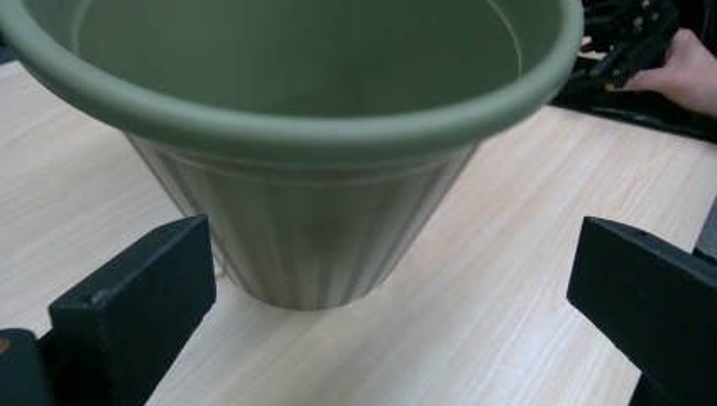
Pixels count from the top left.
Which is nearer to us in this shot, the bin at [313, 127] or point [519, 66]?
Answer:
The bin at [313, 127] sits closer.
how far behind point [53, 337], depth-wise, is point [97, 168]?
Answer:
Point [97, 168] is farther by 26.0 centimetres.
Give me the depth of point [656, 301].
Answer:
Maybe 6.8 centimetres.
What's the depth to point [636, 105]?
Answer:
It's roughly 42.6 centimetres from the lens.
Verify: point [147, 300] has smaller depth from the camera than point [129, 65]. (yes/no)
Answer:
Yes.
Kindly provide the distance between point [656, 301] and the bin at [313, 127].
Answer:
Just about 8.5 centimetres.
